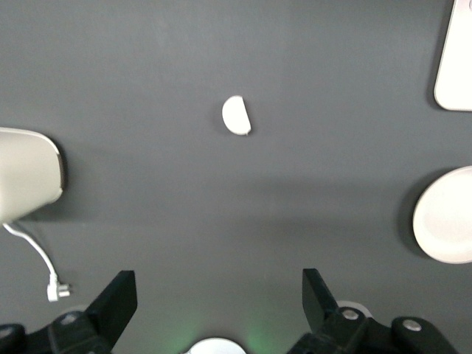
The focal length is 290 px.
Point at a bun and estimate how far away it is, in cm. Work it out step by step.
Location: (237, 115)
Opposite edges: (230, 97), (240, 135)
Apparent span = sqrt((240 - 230)**2 + (135 - 97)**2) = 39 px
True span ~ 6.7 cm
Distance = focal length * true span / apparent span = 290 * 6.7 / 39 = 49.8 cm
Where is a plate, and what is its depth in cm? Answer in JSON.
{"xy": [445, 226], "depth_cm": 56.5}
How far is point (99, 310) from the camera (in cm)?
11.5
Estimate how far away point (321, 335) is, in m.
0.089
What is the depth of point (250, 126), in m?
0.520
